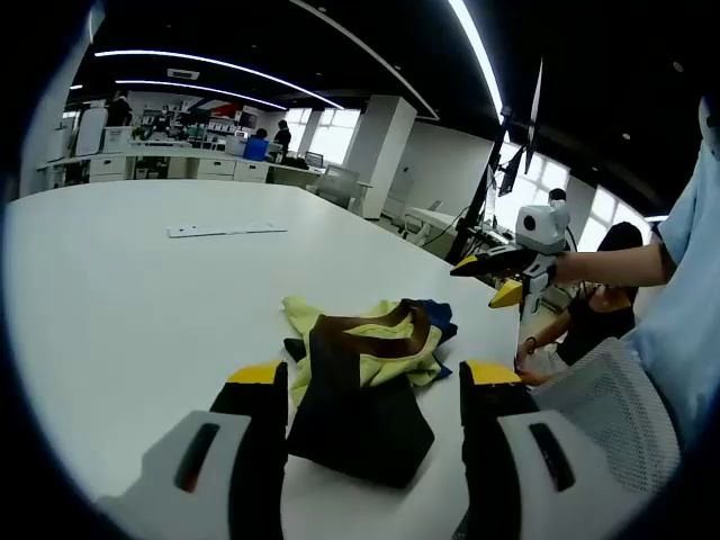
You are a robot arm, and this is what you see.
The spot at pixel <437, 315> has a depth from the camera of three hundred millimetres.
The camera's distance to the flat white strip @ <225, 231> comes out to four hundred thirty-six millimetres.
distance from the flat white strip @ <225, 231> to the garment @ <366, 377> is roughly four hundred thirty-two millimetres
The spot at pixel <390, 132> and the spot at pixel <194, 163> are three thousand four hundred sixty millimetres apart.
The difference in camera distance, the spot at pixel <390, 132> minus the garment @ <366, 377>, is three thousand eight hundred eighteen millimetres.
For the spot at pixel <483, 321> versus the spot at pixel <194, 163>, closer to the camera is the spot at pixel <483, 321>.
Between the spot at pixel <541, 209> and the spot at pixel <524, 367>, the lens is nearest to the spot at pixel <541, 209>.
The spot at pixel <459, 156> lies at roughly four thousand four hundred sixty-one millimetres from the camera.
